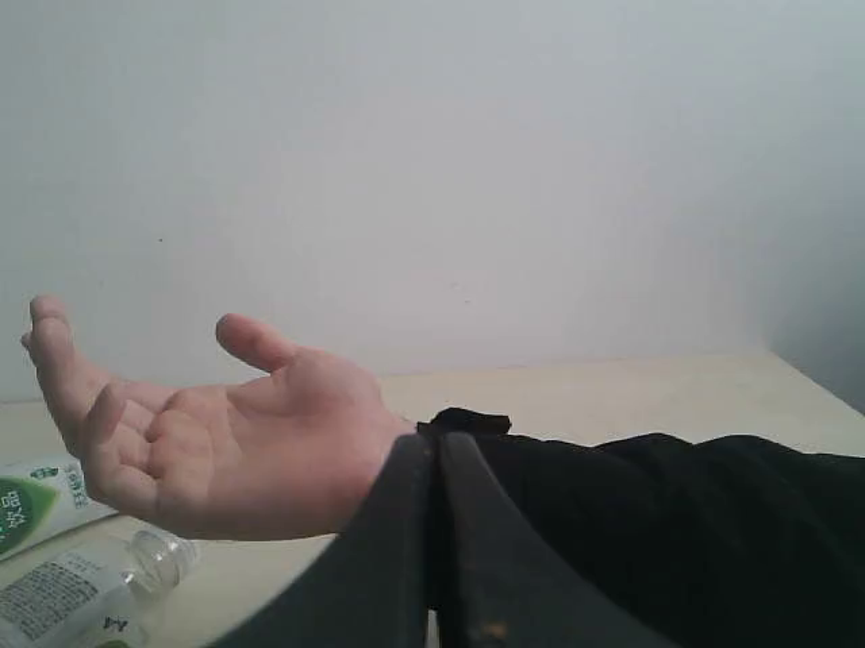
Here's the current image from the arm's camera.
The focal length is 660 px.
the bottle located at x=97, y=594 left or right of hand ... left
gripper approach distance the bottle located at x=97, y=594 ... 17 cm
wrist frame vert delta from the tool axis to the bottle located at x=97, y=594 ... 20 cm down
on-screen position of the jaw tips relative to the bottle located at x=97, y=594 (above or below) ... above
